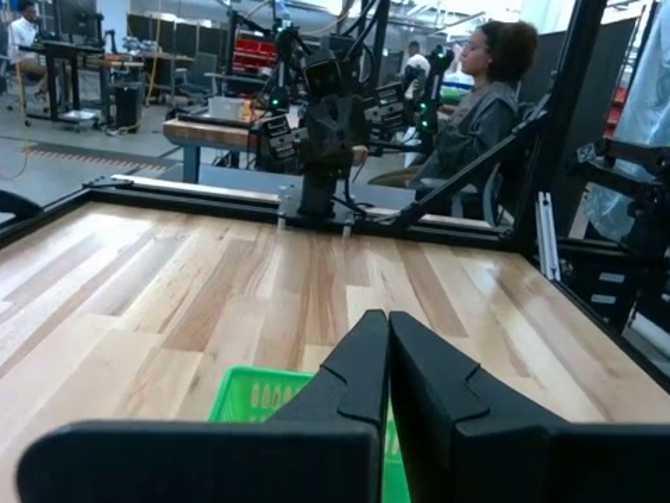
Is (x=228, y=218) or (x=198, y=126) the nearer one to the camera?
(x=228, y=218)

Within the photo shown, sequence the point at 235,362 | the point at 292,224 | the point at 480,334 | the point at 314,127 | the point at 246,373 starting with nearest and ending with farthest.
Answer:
the point at 246,373
the point at 235,362
the point at 480,334
the point at 314,127
the point at 292,224

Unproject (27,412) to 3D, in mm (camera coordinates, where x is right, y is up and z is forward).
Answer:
(-210, -110, 312)

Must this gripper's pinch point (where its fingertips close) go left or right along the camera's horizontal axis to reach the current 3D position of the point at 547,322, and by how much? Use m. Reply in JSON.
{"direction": "right", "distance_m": 0.249}

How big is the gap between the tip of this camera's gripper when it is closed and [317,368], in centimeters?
30.8

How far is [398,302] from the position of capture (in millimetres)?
543

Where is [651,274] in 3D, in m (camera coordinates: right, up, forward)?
(0.570, -0.042, 0.788)

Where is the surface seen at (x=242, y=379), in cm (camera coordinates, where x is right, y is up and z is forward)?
(-6.1, -8.4, 29.7)

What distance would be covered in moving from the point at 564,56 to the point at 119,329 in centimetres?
70.6

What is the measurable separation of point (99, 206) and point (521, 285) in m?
0.656

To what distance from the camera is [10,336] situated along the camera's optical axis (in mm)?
387

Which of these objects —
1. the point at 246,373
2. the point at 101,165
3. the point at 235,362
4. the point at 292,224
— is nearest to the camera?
the point at 246,373

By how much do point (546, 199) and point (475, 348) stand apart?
0.385 metres

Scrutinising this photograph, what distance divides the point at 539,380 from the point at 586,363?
0.079 m

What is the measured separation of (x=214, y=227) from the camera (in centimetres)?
70.4

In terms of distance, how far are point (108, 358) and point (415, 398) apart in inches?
14.45

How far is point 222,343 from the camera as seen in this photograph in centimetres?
41.9

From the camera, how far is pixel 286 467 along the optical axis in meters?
0.035

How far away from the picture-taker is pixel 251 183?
5.515 feet

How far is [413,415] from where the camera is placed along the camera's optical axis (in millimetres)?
78

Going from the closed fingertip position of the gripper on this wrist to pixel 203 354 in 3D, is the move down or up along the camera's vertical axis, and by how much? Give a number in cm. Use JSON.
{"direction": "down", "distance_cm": 7.0}

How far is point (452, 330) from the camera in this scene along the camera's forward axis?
0.497 metres

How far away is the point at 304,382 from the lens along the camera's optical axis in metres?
0.301

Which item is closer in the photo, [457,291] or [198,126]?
[457,291]

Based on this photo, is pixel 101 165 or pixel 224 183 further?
pixel 101 165

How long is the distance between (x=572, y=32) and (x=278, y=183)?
1.169m

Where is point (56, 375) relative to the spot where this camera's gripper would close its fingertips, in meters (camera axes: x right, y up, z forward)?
(-0.228, -0.075, 0.242)
